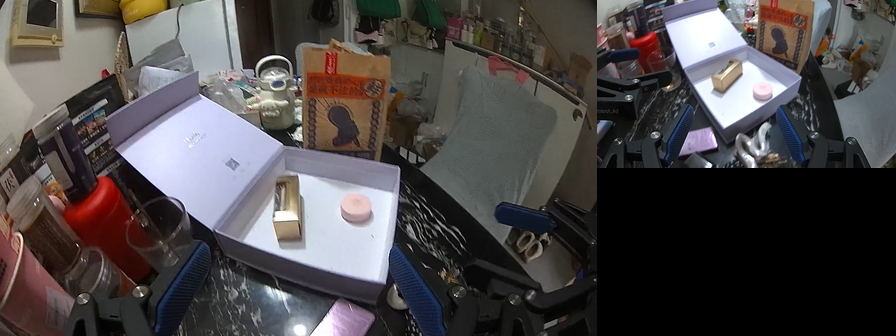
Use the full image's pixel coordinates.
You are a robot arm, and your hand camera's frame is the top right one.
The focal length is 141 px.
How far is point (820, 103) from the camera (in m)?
0.312
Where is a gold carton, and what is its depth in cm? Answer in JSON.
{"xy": [727, 77], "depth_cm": 36.4}
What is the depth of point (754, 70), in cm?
44.1
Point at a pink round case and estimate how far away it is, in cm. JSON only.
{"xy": [762, 91], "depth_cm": 33.6}
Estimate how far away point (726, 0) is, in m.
0.700
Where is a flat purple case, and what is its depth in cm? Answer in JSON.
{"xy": [699, 142], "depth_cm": 24.2}
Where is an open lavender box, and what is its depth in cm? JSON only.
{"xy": [793, 92], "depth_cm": 32.0}
